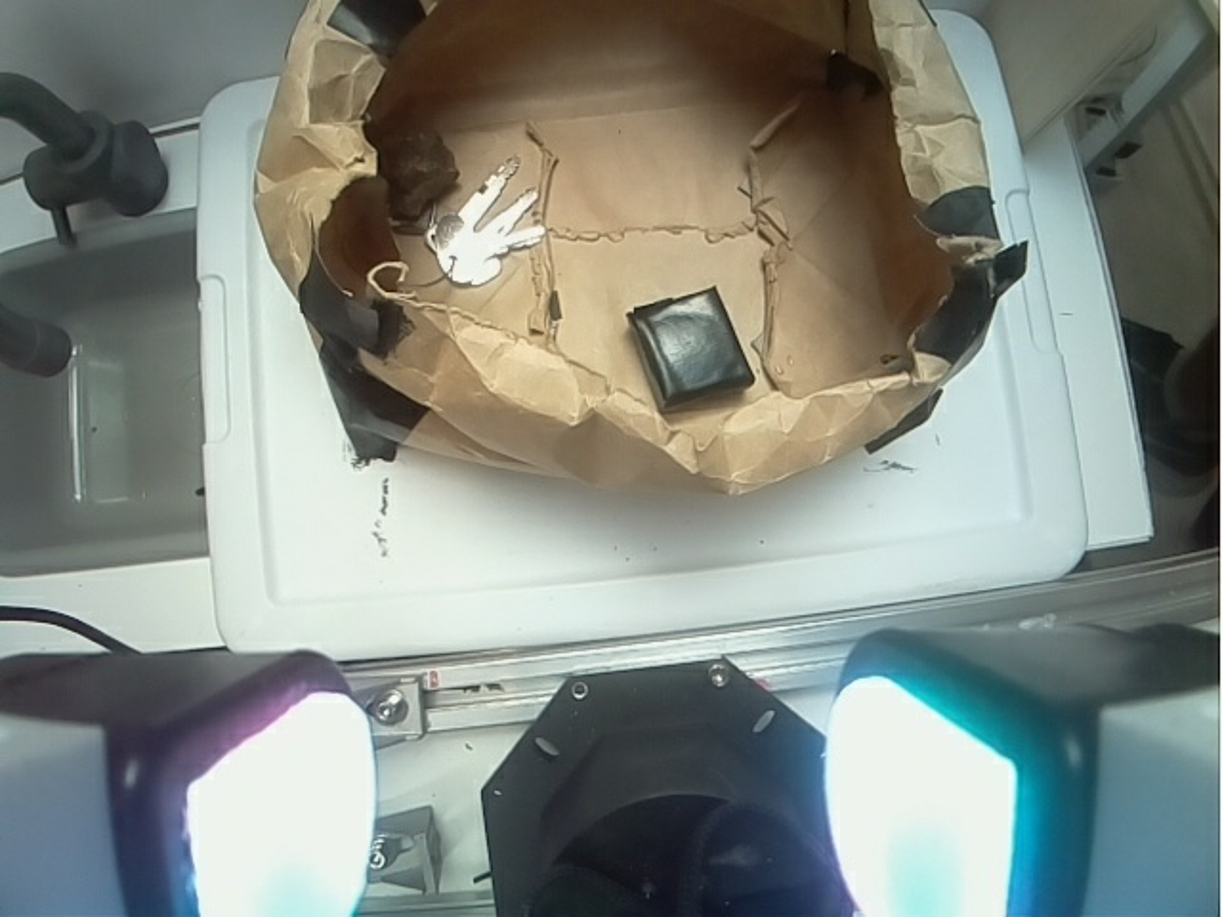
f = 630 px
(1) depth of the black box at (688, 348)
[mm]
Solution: Around 276 millimetres
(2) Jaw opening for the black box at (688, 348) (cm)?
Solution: Around 4.2 centimetres
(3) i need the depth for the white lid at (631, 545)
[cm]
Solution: Around 28.9 centimetres
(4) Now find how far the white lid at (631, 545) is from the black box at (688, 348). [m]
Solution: Around 0.092 metres
